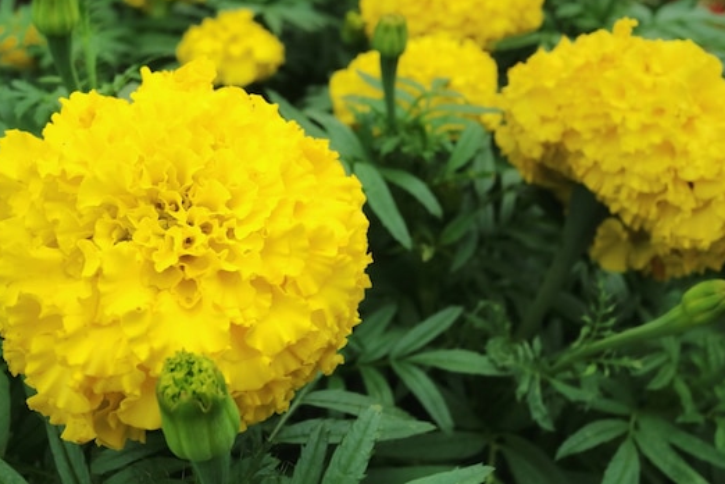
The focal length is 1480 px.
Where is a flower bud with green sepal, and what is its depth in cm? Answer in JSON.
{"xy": [196, 408], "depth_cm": 28.3}
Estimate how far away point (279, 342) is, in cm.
30.7
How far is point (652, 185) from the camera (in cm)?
37.6
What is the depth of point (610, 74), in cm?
38.7
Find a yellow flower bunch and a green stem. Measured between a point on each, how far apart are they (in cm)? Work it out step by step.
Yellow flower bunch: pixel (168, 252), depth ≈ 31.5 cm
Green stem: pixel (565, 255), depth ≈ 42.0 cm
Gap across the image ≈ 10.0 cm
Depth gap = 42.0 − 31.5 = 10.5 cm
Total distance = √(gap across the image² + depth gap²) = √(10.0² + 10.5²) = 14.5 cm
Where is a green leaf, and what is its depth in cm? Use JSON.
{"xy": [454, 362], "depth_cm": 40.3}
